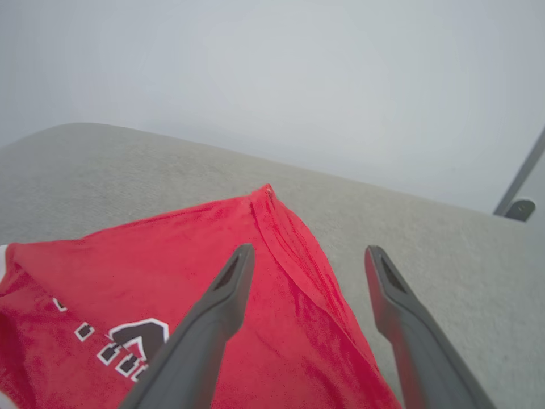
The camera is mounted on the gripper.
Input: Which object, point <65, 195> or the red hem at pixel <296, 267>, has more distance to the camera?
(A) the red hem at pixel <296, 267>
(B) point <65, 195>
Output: (B) point <65, 195>
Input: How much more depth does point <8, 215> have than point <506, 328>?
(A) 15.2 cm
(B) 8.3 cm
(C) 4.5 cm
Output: (A) 15.2 cm
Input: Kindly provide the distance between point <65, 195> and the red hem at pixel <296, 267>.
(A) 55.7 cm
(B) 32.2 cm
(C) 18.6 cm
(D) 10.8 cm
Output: (B) 32.2 cm
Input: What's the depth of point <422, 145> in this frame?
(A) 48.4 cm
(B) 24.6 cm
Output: (A) 48.4 cm
